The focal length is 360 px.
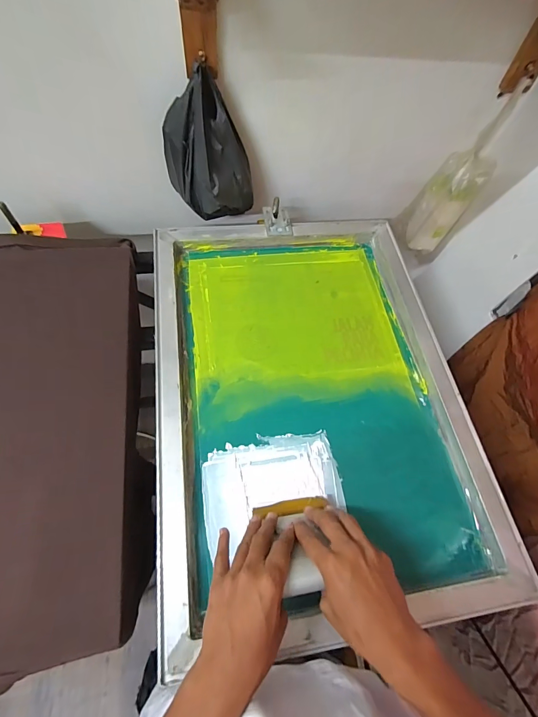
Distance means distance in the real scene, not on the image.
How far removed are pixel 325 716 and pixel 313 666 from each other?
73mm

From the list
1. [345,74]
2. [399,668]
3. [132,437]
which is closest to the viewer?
[399,668]

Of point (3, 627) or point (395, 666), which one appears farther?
point (3, 627)

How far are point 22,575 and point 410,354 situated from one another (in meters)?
0.639

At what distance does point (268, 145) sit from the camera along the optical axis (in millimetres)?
703

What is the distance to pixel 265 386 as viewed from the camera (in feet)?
1.853

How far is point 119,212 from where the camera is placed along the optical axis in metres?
0.821

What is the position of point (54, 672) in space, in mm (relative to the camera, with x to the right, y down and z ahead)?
(-604, 887, 1005)

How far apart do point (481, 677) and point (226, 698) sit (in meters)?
0.683

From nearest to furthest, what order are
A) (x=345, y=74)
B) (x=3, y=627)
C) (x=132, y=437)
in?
1. (x=3, y=627)
2. (x=132, y=437)
3. (x=345, y=74)

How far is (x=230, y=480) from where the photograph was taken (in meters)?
0.495

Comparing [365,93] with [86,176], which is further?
[86,176]

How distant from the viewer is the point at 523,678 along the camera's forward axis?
584 mm

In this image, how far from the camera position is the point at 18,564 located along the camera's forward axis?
0.445m

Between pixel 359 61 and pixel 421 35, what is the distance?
0.346 feet

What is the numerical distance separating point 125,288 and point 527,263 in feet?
2.497

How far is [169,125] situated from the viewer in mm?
585

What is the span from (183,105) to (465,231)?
67.5cm

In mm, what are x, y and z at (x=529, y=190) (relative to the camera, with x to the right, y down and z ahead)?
(494, -318, 674)

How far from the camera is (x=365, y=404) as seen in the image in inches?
22.36

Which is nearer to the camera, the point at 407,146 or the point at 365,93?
the point at 365,93

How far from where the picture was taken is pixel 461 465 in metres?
0.525

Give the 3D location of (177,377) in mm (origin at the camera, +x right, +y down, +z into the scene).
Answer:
(-136, 28, 530)
